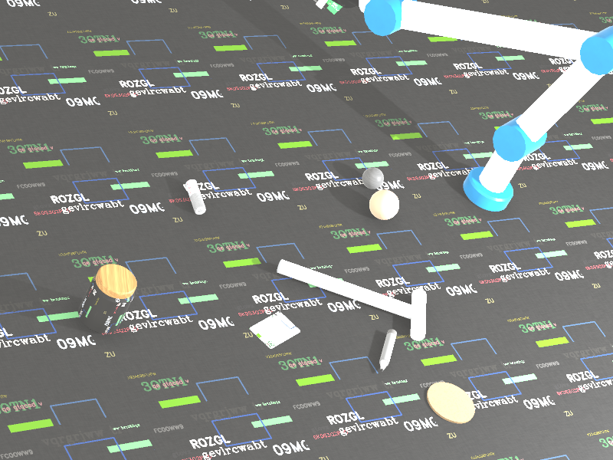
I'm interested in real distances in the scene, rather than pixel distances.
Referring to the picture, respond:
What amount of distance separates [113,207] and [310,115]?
1.907 ft

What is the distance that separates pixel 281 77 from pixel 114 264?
86.3cm

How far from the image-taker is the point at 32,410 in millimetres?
3327

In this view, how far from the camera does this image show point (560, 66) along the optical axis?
4668 mm

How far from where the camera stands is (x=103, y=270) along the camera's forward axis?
347.1 cm

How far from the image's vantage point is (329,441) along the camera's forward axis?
11.610 ft

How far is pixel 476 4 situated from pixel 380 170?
79.1 centimetres

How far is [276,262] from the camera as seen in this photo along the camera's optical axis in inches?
150.19

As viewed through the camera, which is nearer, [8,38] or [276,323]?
[276,323]

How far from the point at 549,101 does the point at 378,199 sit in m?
0.373

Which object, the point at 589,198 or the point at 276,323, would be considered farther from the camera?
the point at 589,198

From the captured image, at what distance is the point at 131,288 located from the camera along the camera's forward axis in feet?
11.369

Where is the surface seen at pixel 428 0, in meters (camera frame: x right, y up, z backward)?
(0.267, 0.501, -4.650)

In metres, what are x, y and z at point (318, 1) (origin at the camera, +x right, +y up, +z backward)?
(0.023, 0.450, -4.208)

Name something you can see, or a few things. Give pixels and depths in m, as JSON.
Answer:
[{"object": "jar", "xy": [107, 298], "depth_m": 3.454}, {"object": "card", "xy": [274, 330], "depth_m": 3.682}]

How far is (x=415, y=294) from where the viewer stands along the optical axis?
3868 millimetres

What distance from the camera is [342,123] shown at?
419.8cm

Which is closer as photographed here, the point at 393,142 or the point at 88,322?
the point at 88,322
